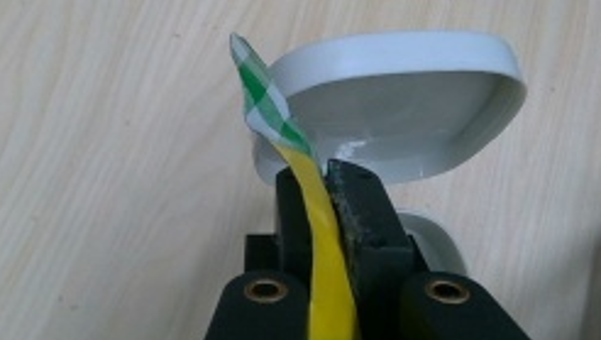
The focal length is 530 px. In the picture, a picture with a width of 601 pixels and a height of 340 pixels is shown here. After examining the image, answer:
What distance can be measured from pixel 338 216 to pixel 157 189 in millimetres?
214

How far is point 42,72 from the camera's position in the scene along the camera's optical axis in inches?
12.12

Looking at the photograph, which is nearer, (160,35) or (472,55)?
(472,55)

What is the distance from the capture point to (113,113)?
0.998ft

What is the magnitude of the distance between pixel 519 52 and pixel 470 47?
247mm

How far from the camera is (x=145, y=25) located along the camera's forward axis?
1.067ft

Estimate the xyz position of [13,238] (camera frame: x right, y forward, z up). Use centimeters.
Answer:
(-15.3, 27.5, -3.6)

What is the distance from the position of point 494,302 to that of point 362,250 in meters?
0.02

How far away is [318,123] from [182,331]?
0.17 meters

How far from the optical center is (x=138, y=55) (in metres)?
0.32

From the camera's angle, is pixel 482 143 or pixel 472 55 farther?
pixel 482 143

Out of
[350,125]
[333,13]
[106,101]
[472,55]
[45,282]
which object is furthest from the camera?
[333,13]

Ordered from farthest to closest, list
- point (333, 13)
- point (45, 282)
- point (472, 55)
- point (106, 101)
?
1. point (333, 13)
2. point (106, 101)
3. point (45, 282)
4. point (472, 55)

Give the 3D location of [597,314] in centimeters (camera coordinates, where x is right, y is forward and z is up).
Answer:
(16.4, 29.9, -8.0)

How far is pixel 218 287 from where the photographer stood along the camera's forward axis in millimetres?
279

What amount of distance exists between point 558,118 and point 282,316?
0.32 metres

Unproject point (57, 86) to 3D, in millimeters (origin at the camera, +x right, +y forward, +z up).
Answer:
(-143, 306, 49)

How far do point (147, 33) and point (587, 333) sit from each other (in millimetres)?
307

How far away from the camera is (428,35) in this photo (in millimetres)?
128

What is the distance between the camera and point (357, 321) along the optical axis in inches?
3.33

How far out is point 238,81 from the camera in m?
0.32

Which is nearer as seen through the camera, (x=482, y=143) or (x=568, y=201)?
(x=482, y=143)

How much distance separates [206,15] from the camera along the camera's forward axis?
0.33 metres
